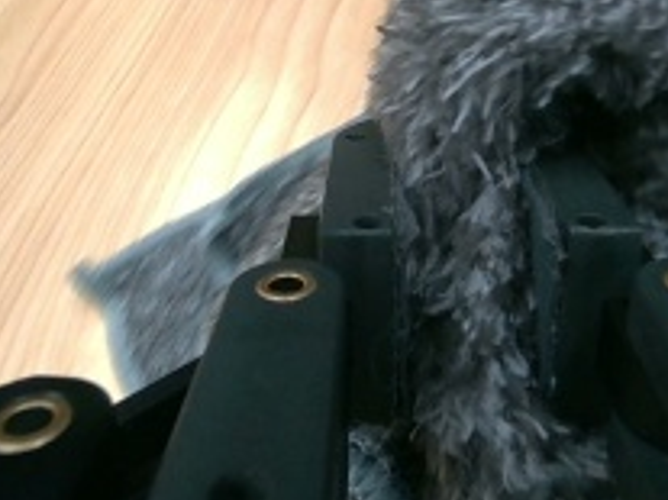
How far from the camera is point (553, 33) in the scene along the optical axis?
0.084 metres

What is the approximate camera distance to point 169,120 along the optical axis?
0.792 ft

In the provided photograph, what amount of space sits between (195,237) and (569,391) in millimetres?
147

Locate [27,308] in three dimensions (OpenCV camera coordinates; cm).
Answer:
(-8.9, 1.7, 21.6)

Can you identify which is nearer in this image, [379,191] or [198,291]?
[379,191]

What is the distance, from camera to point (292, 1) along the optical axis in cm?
25.7

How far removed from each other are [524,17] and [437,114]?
0.016 m

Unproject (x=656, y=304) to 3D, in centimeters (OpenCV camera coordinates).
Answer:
(3.4, 0.6, 7.1)

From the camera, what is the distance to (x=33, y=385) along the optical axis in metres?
0.070

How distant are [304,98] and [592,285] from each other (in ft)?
0.551

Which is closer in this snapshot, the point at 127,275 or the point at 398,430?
the point at 398,430

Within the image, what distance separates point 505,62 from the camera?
86 millimetres

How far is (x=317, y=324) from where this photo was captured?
0.073 metres

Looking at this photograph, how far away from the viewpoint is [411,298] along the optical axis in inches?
3.74

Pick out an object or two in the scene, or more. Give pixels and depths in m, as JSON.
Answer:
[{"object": "fuzzy grey sock", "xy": [588, 20], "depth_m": 0.083}]

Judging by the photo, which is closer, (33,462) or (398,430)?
(33,462)

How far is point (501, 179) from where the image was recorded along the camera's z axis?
3.55 inches
